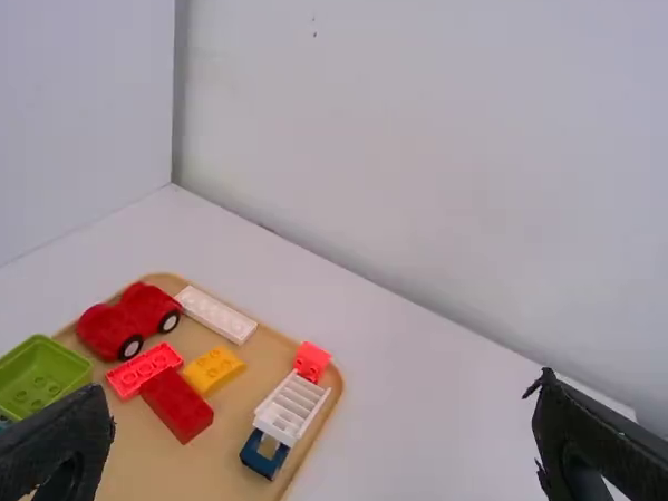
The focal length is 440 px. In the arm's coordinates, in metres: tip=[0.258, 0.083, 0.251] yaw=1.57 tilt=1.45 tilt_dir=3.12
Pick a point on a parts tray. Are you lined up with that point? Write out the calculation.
Parts tray: pixel (154, 469)
Where the gripper would land if lowered straight down: below the image
Gap right in the image ≈ -0.074 m
Gap up in the image ≈ 0.134 m
Image right, in the arm's axes = (cos(yaw), sin(yaw)) = (cos(1.57), sin(1.57)) = (0.001, 1.000)
Image up, in the arm's axes = (-sin(yaw), cos(yaw)) = (-1.000, 0.001)
Move = gap right * image right + gap up * image up = -0.074 * (0.001, 1.000) + 0.134 * (-1.000, 0.001) = (-0.134, -0.074) m
Target = tip + move = (0.258, 0.083) + (-0.134, -0.074) = (0.124, 0.009) m
Distance to move = sqrt((-0.134)^2 + (-0.074)^2) = 0.153 m
Lined up (within 0.02 m)? 0.153 >= 0.02, so no
